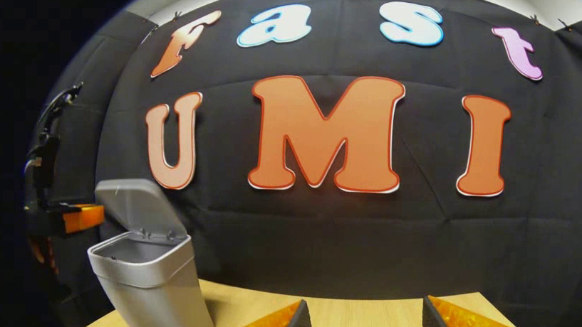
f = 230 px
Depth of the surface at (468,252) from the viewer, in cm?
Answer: About 48.8 centimetres
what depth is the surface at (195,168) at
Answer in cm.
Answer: About 66.6 centimetres
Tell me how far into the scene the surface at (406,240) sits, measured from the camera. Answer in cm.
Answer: About 54.3 centimetres
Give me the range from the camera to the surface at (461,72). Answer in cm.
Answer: About 48.4 centimetres
